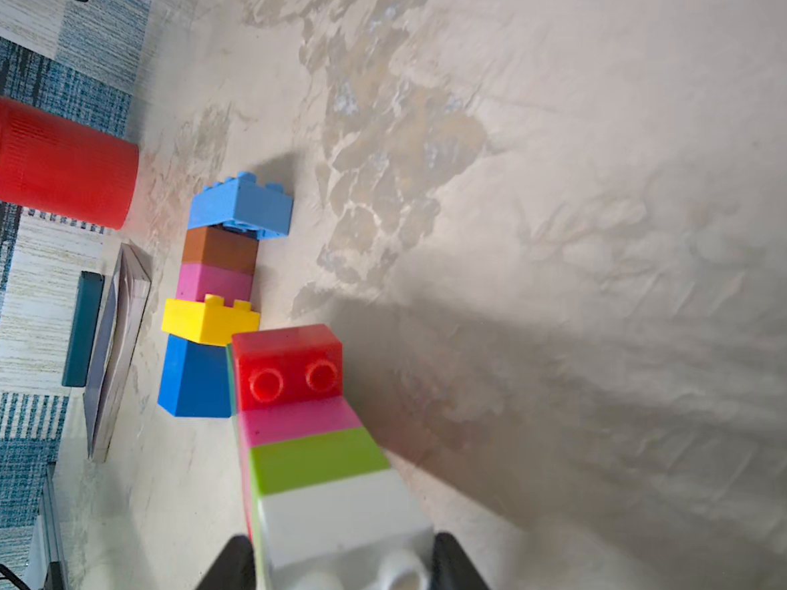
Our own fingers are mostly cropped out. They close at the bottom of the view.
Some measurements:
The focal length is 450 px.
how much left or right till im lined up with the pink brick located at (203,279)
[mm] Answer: 75 left
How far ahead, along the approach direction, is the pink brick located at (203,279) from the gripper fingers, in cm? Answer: 16.0
